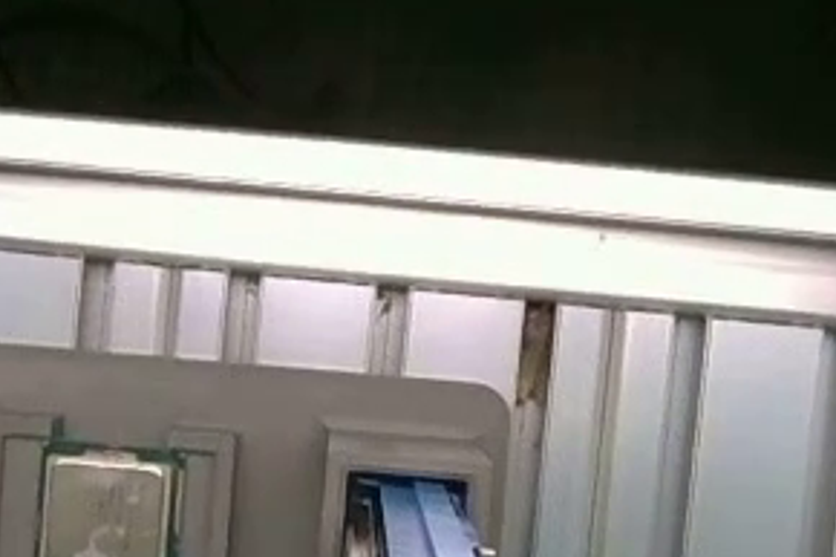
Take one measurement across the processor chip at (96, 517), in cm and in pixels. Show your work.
True size ≈ 3.3 cm
Endpoints: (42, 513), (172, 523)
Size in pixels = sqrt((172 - 42)^2 + (523 - 513)^2) = 130 px
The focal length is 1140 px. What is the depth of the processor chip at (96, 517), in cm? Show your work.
Distance = focal length * true size / size in pixels = 1140 * 3.3 / 130 = 28.9 cm
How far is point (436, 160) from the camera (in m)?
0.304
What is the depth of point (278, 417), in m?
0.300
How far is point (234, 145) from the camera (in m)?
0.306
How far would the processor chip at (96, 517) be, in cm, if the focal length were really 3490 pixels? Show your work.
Distance = focal length * true size / size in pixels = 3490 * 3.3 / 130 = 88.6 cm
